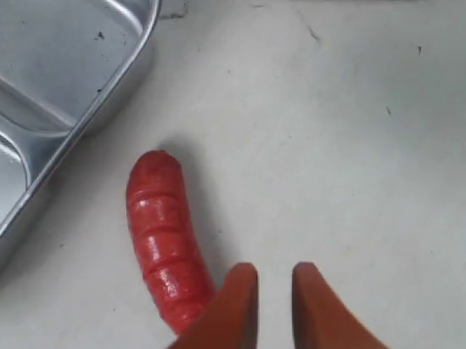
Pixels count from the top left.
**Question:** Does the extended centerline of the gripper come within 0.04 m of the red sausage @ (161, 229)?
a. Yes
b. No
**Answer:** b.

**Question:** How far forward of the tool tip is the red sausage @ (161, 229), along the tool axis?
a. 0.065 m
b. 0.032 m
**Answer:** a.

